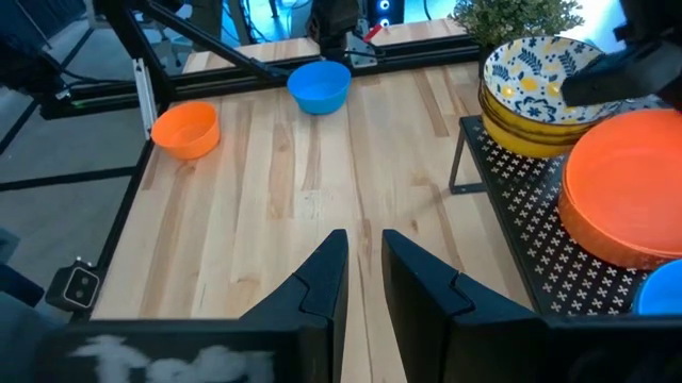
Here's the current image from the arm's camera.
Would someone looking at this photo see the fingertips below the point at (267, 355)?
no
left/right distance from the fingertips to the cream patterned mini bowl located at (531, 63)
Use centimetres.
18.9 centimetres right
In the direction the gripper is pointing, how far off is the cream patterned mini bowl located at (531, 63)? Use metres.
0.287 metres
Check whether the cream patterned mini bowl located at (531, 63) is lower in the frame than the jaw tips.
no
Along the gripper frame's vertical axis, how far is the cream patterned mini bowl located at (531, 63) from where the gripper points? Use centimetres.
5.4 centimetres up
